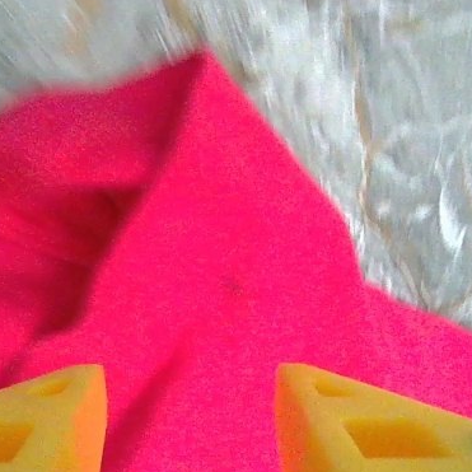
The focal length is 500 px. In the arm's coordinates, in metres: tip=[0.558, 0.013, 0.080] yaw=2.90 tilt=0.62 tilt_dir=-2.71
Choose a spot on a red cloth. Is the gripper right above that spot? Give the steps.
Red cloth: pixel (132, 228)
Going straight down, the gripper lands at: (96, 317)
Error right in the picture ≈ 0.011 m
Error up in the picture ≈ 0.024 m
Picture right, in the arm's axes = (cos(yaw), sin(yaw)) = (cos(2.90), sin(2.90)) = (-0.971, 0.239)
Picture up, in the arm's axes = (-sin(yaw), cos(yaw)) = (-0.239, -0.971)
Move = error right · picture right + error up · picture up = 0.011 · (-0.971, 0.239) + 0.024 · (-0.239, -0.971) = (-0.016, -0.021) m
New position = tip + move = (0.558, 0.013) + (-0.016, -0.021) = (0.542, -0.008) m
Length of the move = √((-0.016)² + (-0.021)²) = 0.026 m
Lined up (within 0.02 m)? 0.026 ≥ 0.02, so no
